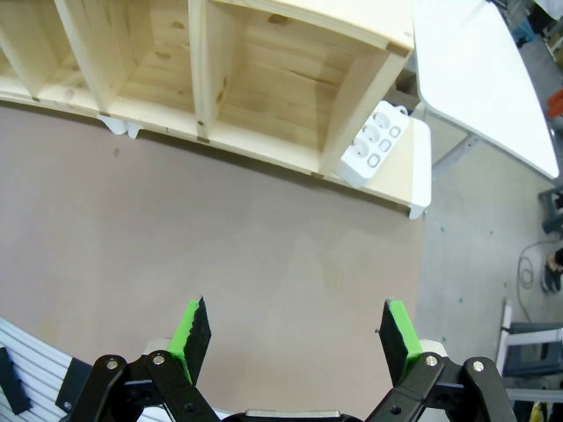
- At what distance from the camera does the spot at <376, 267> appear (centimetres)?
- It's about 53.5 cm away.
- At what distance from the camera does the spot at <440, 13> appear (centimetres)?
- It's about 93.9 cm away.
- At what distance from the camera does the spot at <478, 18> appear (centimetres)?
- It's about 103.8 cm away.
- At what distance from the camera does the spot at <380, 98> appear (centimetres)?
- It's about 31.2 cm away.
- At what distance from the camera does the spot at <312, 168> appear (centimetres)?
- It's about 49.3 cm away.
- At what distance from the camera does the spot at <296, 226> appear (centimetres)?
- It's about 53.3 cm away.
